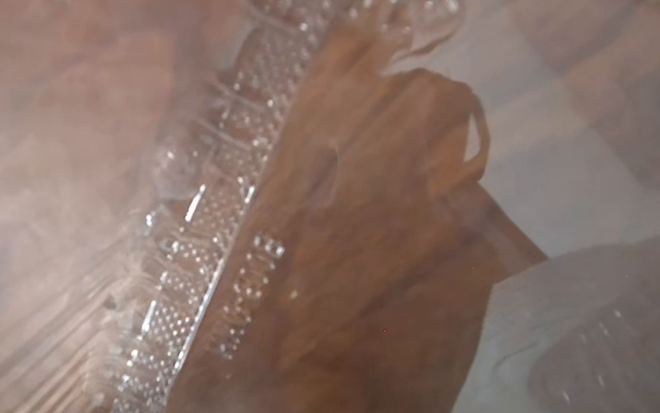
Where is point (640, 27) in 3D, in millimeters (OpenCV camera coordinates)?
(37, -20, 77)

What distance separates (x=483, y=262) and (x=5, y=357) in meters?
0.09

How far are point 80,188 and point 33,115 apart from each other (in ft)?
0.04

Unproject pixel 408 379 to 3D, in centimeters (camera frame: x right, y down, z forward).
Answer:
(1.3, 2.8, 8.8)

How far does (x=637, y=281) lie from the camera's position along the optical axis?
8.4cm

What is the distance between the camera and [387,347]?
0.285 feet

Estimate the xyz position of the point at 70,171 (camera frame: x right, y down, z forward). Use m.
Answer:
(-0.046, -0.006, 0.079)

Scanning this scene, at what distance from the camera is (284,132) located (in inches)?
3.09

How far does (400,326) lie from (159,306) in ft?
0.14

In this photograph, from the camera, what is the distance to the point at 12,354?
0.286 feet

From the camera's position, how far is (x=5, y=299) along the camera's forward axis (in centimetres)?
8.4

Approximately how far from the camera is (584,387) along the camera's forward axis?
0.09 metres

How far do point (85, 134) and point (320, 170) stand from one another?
4.0 cm

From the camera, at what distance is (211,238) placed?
0.270 ft

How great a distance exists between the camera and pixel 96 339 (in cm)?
8.6

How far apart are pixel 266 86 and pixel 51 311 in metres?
0.06

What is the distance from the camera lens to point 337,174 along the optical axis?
0.263ft

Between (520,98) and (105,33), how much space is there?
0.203ft
